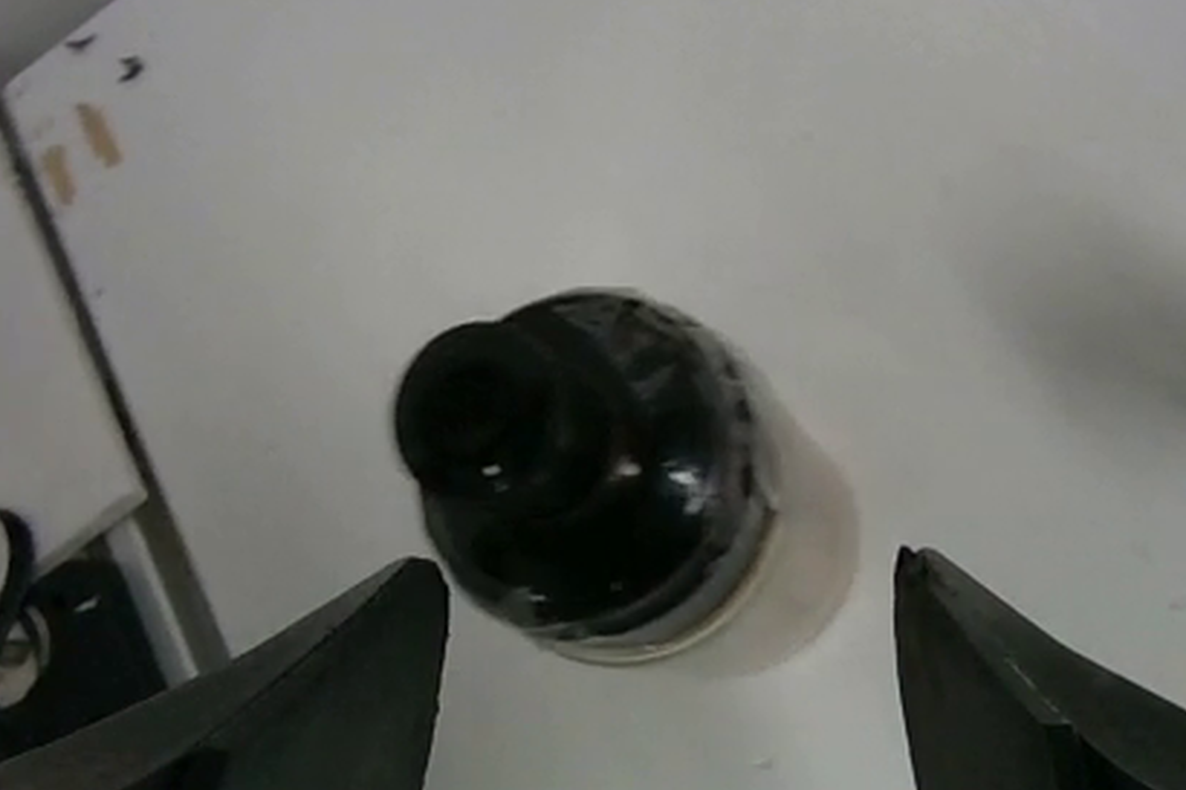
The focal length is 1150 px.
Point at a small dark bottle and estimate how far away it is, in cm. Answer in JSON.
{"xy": [591, 444], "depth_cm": 15.7}
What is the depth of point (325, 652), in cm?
10.6
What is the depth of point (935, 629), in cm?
12.3
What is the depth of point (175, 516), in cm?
33.0
